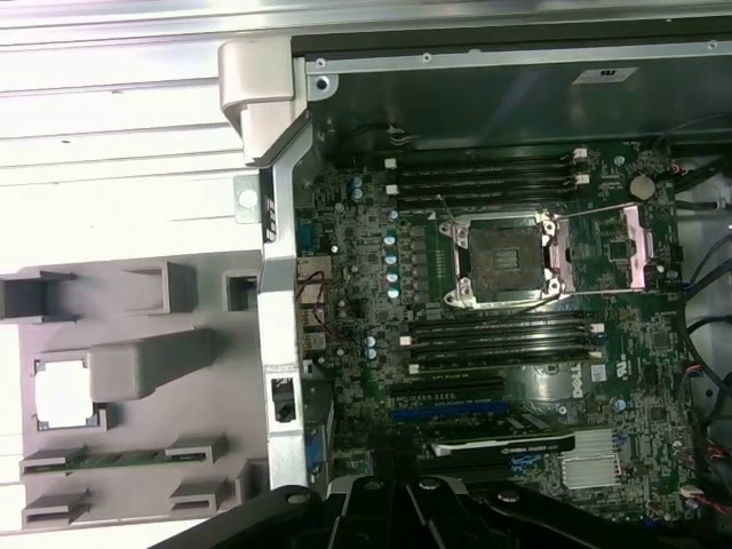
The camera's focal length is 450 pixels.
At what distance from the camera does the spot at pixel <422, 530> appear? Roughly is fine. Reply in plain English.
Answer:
Looking through the camera, the spot at pixel <422, 530> is about 4 in away.
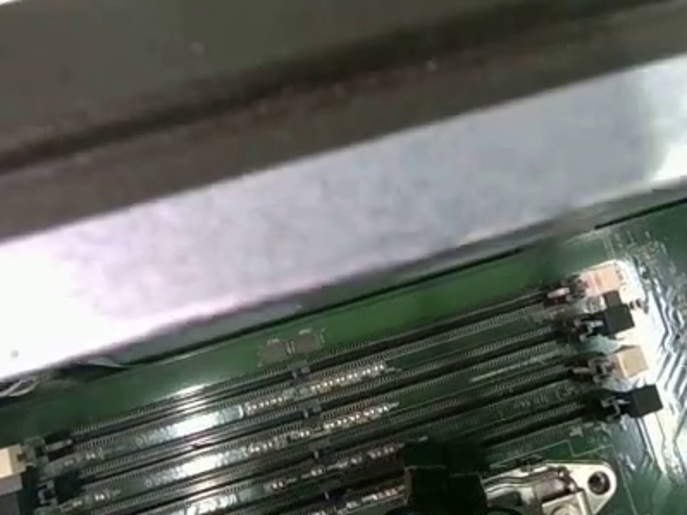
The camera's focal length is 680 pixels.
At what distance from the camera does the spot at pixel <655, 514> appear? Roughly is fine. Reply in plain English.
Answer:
Looking through the camera, the spot at pixel <655, 514> is about 7 in away.
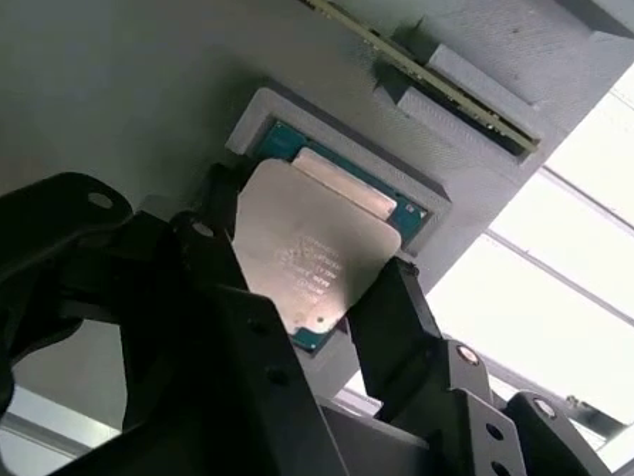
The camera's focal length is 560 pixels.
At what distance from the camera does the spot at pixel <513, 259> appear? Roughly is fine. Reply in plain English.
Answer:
Looking through the camera, the spot at pixel <513, 259> is about 7 in away.
